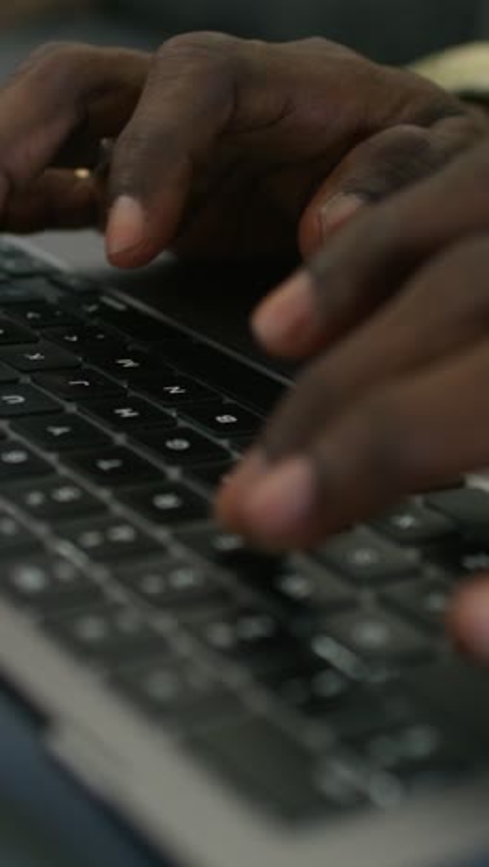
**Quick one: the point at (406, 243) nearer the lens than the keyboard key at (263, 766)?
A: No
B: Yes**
A

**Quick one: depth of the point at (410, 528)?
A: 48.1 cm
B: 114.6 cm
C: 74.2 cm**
A

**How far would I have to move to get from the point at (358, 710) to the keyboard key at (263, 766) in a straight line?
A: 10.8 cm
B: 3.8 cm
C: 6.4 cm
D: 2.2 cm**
D

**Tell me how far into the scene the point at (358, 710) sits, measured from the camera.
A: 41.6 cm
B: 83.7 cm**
A

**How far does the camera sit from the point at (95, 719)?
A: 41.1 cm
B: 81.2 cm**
A

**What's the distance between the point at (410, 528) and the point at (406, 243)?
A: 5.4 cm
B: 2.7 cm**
A

